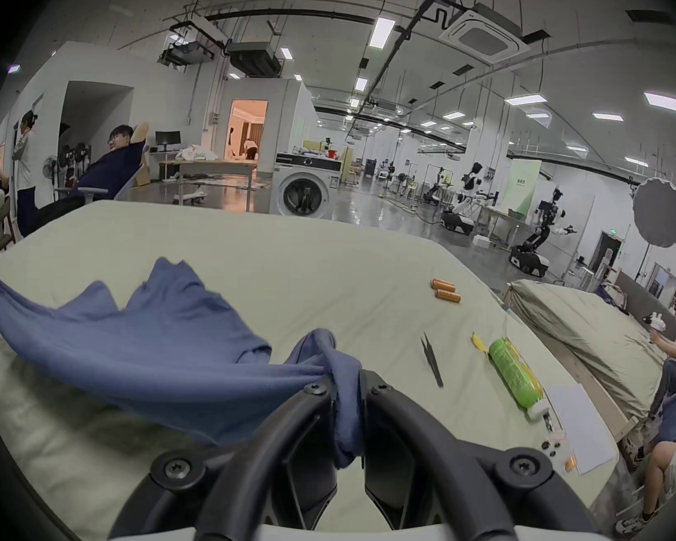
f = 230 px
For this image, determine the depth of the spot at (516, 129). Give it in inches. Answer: 225.0
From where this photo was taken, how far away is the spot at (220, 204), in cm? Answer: 322.9
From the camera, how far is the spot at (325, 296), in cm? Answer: 49.6
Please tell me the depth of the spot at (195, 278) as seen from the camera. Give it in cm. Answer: 44.4
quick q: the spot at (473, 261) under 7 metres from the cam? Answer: yes
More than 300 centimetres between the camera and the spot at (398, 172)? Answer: yes
